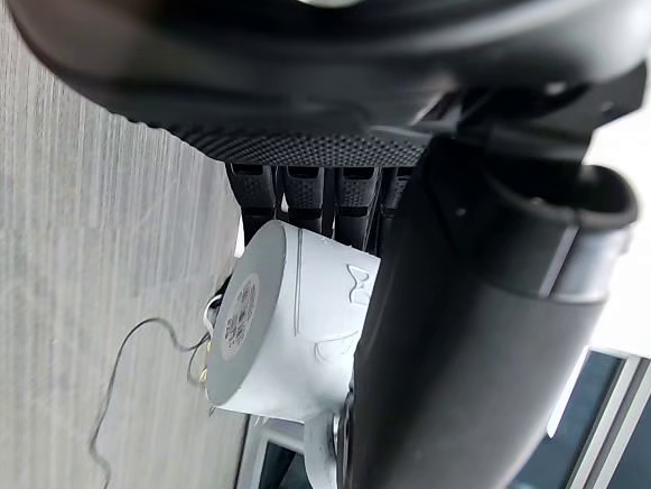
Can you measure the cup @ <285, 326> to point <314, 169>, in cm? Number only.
6.3
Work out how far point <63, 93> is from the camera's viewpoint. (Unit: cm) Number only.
74.7
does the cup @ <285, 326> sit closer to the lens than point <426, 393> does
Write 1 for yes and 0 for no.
0
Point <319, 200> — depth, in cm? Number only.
14.8
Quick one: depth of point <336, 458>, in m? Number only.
0.092
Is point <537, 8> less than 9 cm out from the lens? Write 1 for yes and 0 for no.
1
